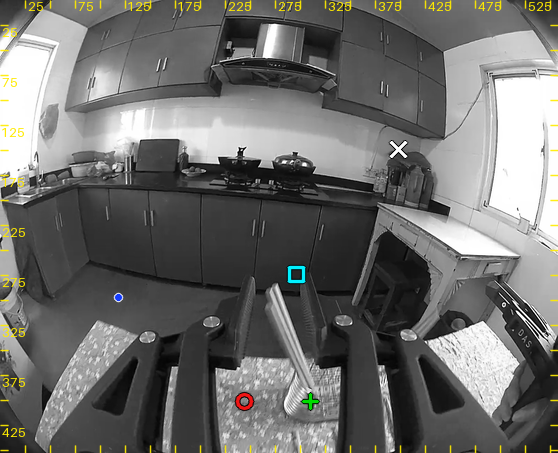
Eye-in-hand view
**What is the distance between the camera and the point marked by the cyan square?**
About 1.49 m from the camera.

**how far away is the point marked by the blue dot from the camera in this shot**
I'd say 1.12 m.

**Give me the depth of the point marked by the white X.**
Looks like 1.77 m.

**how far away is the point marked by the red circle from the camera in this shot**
Estimated at 0.28 m.

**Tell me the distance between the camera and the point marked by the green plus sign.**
Roughly 0.24 m from the viewpoint.

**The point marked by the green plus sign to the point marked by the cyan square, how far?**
About 1.25 m, straight-line.

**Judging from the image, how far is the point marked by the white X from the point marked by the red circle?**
My estimate is 2.20 m.

